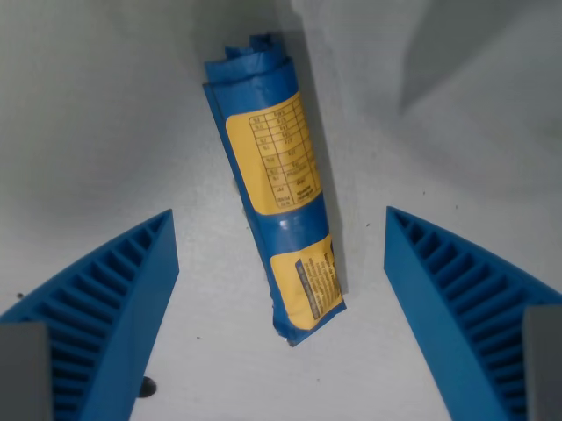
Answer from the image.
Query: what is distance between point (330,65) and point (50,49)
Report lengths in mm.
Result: 123
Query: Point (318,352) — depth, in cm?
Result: 31.3
